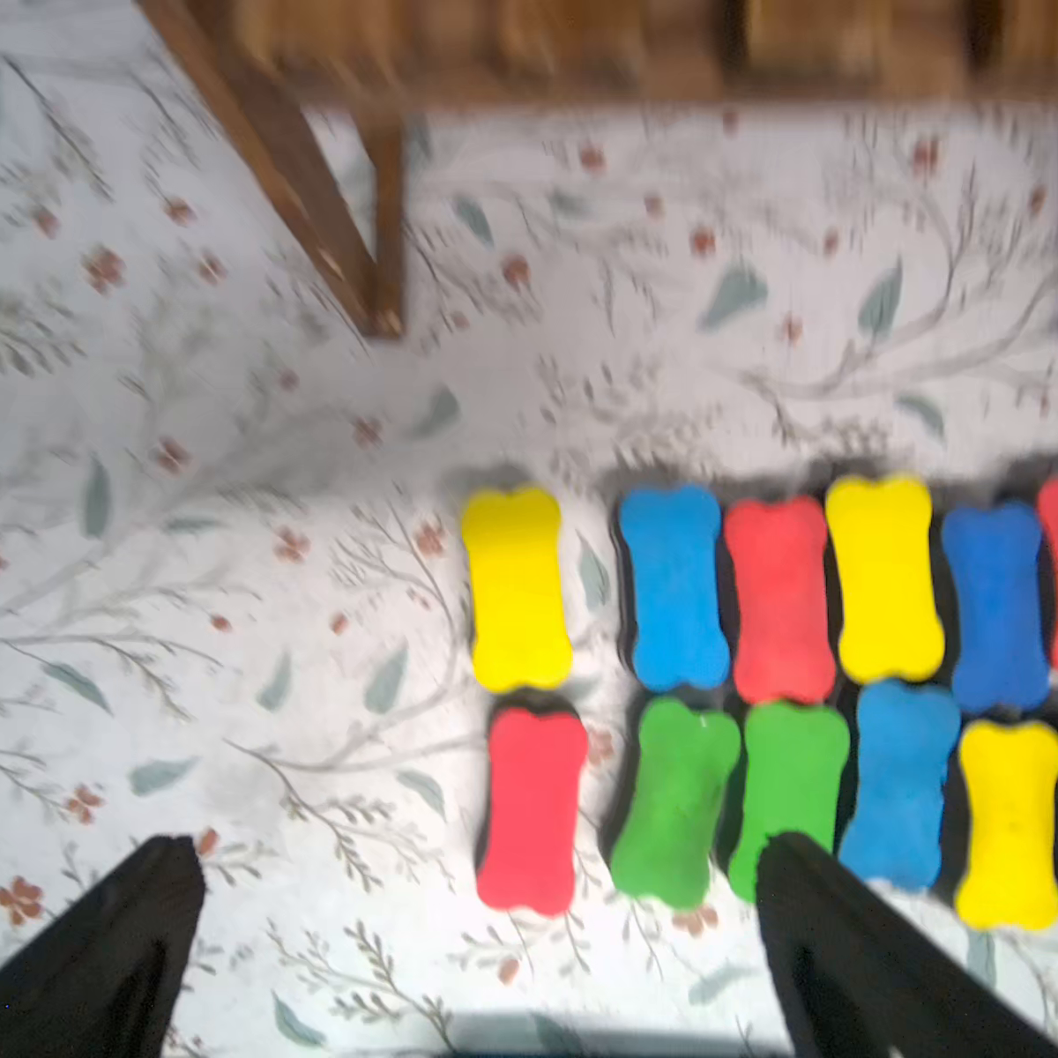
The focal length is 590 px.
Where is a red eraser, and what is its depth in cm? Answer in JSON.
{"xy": [536, 747], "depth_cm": 22.5}
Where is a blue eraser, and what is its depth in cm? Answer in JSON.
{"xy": [906, 718], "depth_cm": 22.2}
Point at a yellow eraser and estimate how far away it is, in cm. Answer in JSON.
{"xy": [512, 523], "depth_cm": 22.6}
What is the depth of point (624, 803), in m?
0.244
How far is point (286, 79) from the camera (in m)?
0.107
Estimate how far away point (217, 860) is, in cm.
24.5
